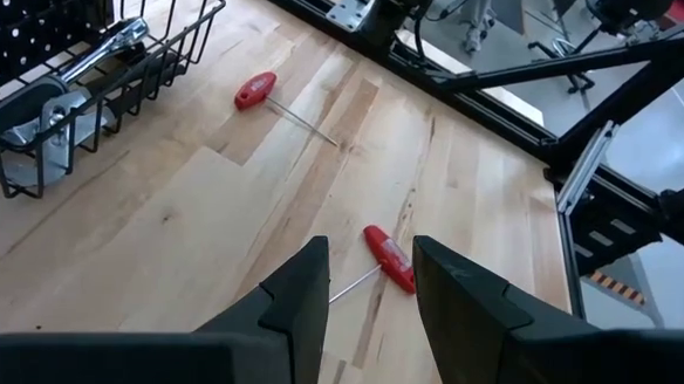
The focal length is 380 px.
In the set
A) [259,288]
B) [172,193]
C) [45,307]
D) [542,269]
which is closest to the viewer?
[259,288]

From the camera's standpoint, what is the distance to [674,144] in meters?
3.432

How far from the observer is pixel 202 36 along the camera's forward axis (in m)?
0.474

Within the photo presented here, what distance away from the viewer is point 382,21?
1.892ft

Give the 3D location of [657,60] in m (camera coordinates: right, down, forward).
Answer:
(0.416, -0.174, 0.494)

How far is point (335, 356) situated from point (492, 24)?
159.55 inches

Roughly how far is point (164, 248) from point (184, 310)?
5.3 cm

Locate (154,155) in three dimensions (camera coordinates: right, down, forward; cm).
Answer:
(-17.2, -3.4, 34.5)

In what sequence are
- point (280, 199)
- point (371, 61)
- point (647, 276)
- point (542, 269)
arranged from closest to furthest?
point (280, 199) < point (542, 269) < point (371, 61) < point (647, 276)

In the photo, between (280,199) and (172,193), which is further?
(280,199)

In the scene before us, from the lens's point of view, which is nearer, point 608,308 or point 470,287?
point 470,287

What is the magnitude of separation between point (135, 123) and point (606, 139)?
0.633 metres

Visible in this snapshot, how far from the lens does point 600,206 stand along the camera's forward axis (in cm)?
65.9

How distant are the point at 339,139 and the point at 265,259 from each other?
0.630 feet

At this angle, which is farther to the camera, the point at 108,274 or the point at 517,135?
the point at 517,135

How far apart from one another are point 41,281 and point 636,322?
2.483 metres

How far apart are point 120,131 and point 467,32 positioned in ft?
11.631

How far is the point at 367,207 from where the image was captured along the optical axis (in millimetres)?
413

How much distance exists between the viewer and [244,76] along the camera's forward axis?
1.516 feet

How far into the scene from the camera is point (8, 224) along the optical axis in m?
0.263

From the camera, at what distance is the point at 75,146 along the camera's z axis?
0.298 metres

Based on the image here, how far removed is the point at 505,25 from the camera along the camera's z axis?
3.893 m

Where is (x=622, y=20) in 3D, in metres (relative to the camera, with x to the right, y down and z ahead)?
(2.346, -1.435, 3.132)
